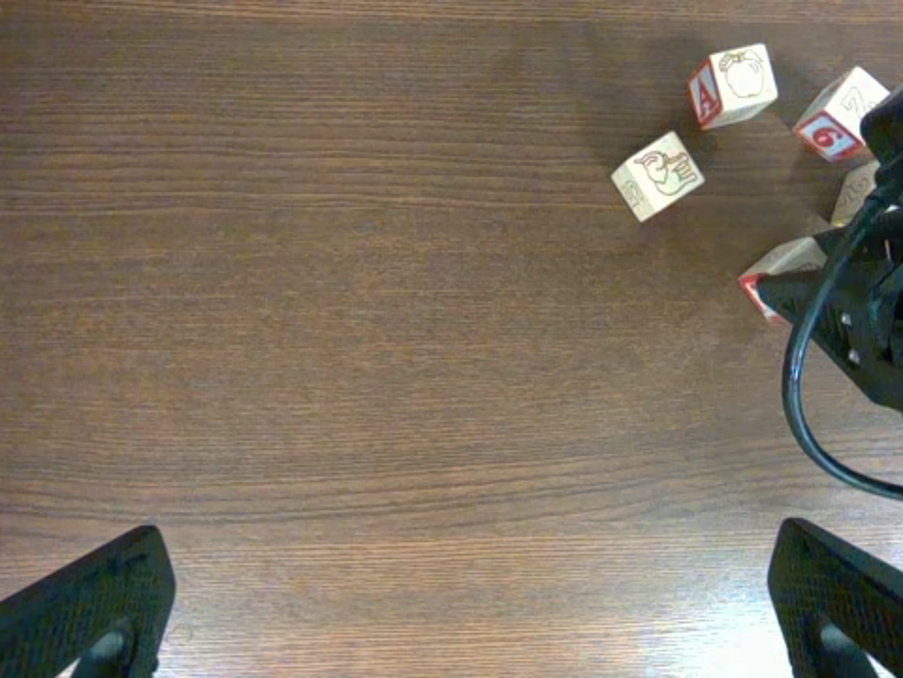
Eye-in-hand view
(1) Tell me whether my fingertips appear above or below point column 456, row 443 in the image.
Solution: below
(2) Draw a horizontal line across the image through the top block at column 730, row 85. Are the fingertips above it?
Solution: no
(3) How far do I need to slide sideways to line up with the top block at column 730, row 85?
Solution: 0.130 m right
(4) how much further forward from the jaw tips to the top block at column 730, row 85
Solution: 0.265 m
